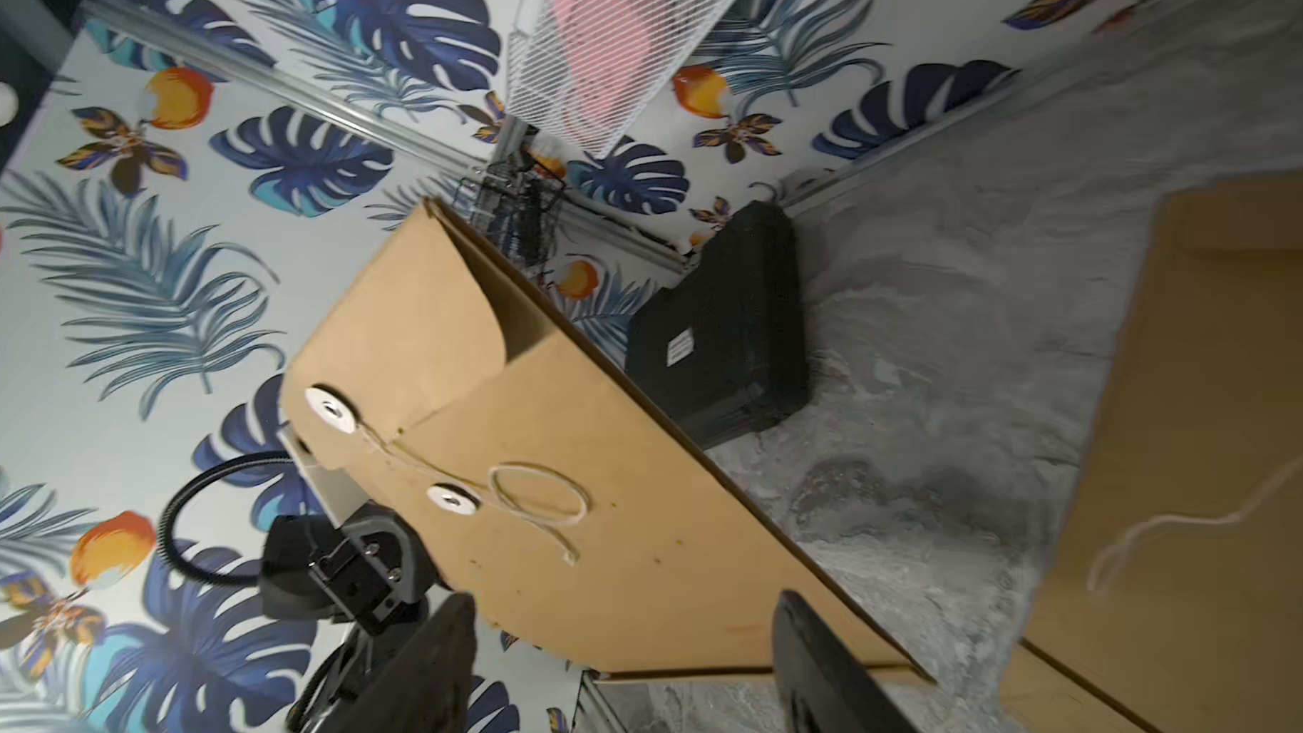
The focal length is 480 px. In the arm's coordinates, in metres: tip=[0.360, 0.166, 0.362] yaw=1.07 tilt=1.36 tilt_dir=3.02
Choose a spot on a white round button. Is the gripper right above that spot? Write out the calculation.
White round button: pixel (335, 414)
Going straight down, the gripper lands at: (1265, 714)
Error right in the image ≈ -0.135 m
Error up in the image ≈ 0.093 m
Image right, in the arm's axes = (cos(yaw), sin(yaw)) = (cos(1.07), sin(1.07)) = (0.480, 0.877)
Image up, in the arm's axes = (-sin(yaw), cos(yaw)) = (-0.877, 0.480)
Move = error right × image right + error up × image up = -0.135 × (0.480, 0.877) + 0.093 × (-0.877, 0.480) = (-0.146, -0.074) m
Goal = tip + move = (0.360, 0.166) + (-0.146, -0.074) = (0.214, 0.092) m
Length of the move = √((-0.146)² + (-0.074)²) = 0.164 m
Lined up (within 0.02 m)? 0.164 ≥ 0.02, so no
